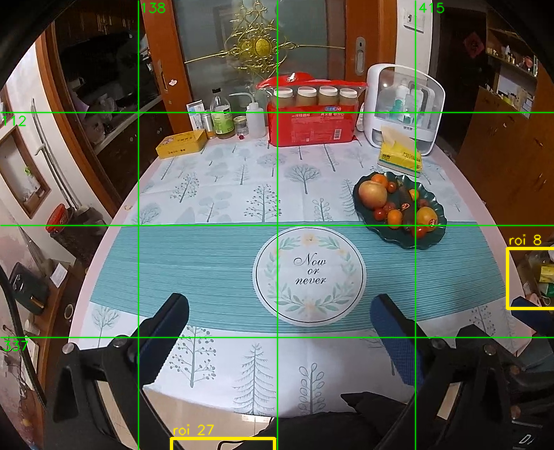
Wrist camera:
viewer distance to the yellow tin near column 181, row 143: 67.8 centimeters
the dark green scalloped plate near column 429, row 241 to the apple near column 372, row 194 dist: 15.9 centimeters
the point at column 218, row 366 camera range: 27.2 centimeters
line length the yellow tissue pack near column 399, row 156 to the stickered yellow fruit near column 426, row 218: 23.7 centimeters
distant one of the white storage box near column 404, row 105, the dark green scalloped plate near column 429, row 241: The white storage box
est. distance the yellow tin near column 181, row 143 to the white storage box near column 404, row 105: 78.4 centimeters
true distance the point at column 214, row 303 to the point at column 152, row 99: 227.5 centimeters
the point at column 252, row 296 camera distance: 34.9 centimeters
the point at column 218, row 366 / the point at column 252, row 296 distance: 13.2 centimeters
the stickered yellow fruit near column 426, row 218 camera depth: 37.5 centimeters
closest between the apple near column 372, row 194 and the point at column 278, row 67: The apple near column 372, row 194
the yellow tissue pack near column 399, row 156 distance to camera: 52.4 centimeters
